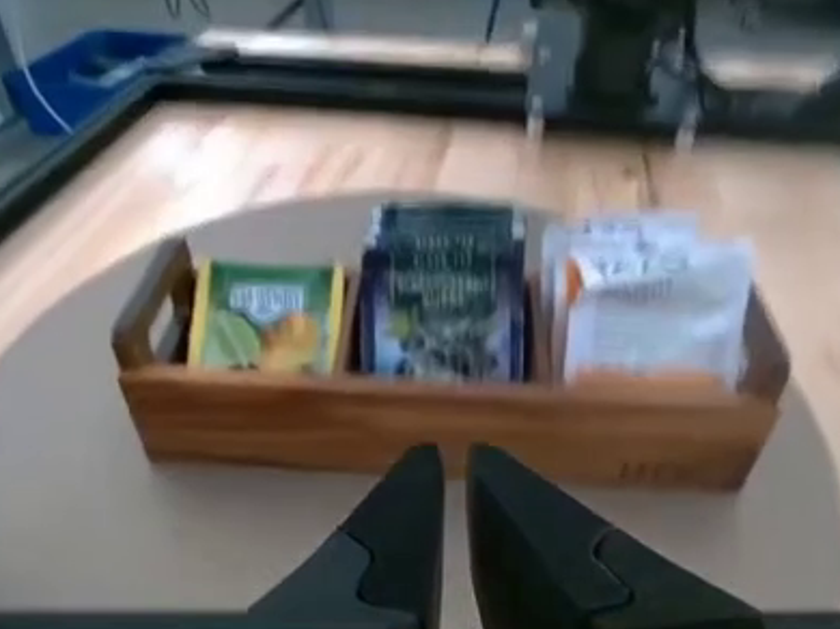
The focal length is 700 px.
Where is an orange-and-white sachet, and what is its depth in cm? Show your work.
Position in the image: (649, 304)
Endpoints: (550, 293), (748, 301)
Size in the image = √((748 - 550)² + (301 - 293)²) = 198 px
Actual size ≈ 7.2 cm
Distance = focal length × actual size / size in the image = 700 × 7.2 / 198 = 25.5 cm
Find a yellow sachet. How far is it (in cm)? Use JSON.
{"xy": [268, 319], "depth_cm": 28.9}
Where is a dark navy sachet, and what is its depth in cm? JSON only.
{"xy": [444, 296], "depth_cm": 28.1}
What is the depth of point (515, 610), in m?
0.078
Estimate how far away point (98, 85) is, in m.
2.415
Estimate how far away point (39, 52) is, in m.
2.619
